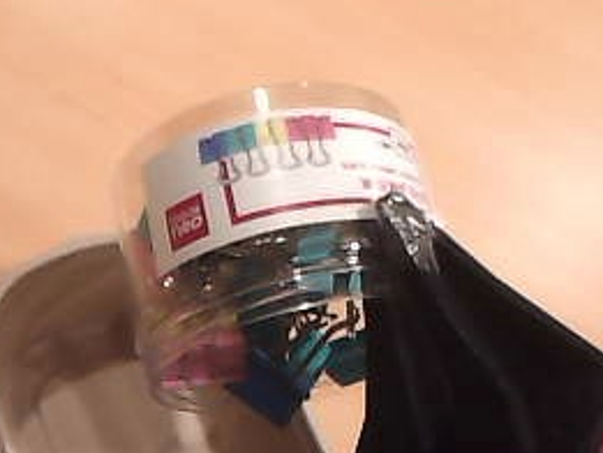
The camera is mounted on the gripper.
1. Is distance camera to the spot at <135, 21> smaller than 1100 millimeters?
yes
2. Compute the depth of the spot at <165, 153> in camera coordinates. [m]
approx. 0.300 meters
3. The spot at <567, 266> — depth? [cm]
approx. 56.7 centimeters
